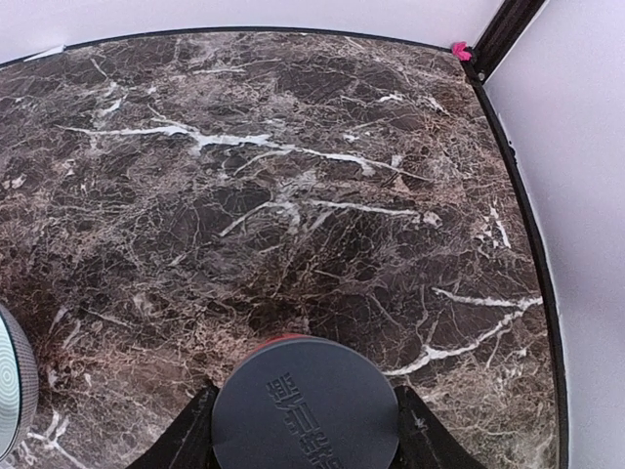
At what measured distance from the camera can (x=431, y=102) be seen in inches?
11.72

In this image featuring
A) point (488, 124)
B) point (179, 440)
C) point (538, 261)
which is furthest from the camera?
point (488, 124)

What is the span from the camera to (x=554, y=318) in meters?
0.282

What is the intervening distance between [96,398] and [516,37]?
552 millimetres

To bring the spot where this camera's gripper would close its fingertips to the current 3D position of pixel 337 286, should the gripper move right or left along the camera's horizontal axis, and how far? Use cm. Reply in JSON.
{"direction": "right", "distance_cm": 2.2}

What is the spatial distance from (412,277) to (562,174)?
0.755 ft

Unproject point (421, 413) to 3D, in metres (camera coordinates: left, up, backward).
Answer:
(-0.030, -0.046, -0.074)

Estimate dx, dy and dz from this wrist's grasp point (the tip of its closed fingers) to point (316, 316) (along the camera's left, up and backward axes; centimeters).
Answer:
(-0.8, 0.0, -11.9)

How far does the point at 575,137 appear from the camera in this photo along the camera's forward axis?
258mm

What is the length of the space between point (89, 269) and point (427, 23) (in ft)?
1.427

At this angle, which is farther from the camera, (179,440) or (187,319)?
(187,319)

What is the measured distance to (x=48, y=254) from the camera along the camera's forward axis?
0.649 feet

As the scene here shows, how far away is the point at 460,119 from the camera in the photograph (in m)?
0.296

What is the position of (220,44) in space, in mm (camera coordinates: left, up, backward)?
(82, 189, -288)

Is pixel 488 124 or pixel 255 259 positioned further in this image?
pixel 488 124

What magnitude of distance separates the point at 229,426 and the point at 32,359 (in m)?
0.157

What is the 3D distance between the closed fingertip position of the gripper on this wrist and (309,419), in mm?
16

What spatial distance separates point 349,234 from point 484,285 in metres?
0.119

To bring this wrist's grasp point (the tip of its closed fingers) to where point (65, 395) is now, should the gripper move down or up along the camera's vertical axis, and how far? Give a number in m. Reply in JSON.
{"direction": "down", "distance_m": 0.055}

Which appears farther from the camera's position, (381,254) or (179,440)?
(381,254)

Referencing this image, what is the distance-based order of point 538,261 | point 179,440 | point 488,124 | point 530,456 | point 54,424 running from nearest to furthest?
point 179,440
point 54,424
point 530,456
point 538,261
point 488,124

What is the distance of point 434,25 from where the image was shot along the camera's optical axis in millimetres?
338

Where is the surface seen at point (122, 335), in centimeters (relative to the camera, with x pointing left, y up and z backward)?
(11.7, -6.5, -18.9)

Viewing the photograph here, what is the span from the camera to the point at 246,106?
0.263m

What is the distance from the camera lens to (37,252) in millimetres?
197

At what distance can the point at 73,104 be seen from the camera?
245mm

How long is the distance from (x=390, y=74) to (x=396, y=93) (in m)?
0.026
